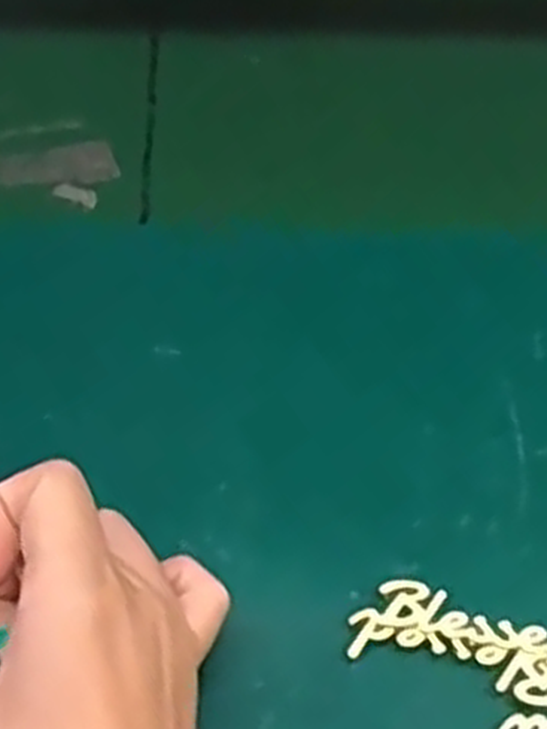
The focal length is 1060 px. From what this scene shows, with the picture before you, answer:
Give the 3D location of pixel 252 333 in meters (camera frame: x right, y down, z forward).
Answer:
(-0.008, -0.012, 0.416)

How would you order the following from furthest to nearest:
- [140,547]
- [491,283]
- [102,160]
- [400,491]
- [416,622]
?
[102,160], [491,283], [400,491], [416,622], [140,547]

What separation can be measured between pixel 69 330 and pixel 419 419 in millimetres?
136

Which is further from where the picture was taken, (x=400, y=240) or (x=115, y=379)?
(x=400, y=240)

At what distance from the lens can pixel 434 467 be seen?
0.380 meters

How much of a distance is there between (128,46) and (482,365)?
267mm

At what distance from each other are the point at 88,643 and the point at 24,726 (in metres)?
0.024

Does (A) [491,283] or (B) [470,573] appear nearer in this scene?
(B) [470,573]

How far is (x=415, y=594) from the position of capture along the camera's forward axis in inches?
13.54

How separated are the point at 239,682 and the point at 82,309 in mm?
161

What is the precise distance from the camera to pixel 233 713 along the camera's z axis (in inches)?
12.53

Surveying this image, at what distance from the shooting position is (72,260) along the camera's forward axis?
435 mm

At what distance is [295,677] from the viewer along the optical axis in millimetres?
328

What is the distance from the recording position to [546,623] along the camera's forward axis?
34.3 centimetres

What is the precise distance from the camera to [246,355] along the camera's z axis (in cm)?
40.9

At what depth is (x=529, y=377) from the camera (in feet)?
1.356

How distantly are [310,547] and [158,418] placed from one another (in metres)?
0.074

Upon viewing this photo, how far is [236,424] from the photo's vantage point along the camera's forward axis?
0.388 m

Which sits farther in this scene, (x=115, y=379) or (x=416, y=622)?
(x=115, y=379)

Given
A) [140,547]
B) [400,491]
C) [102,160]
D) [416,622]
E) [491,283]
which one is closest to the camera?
[140,547]

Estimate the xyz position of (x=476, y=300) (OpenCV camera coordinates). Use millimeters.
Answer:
(82, -27, 441)

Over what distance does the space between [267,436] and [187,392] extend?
0.035 meters

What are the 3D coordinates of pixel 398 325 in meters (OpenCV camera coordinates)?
(0.049, -0.016, 0.425)
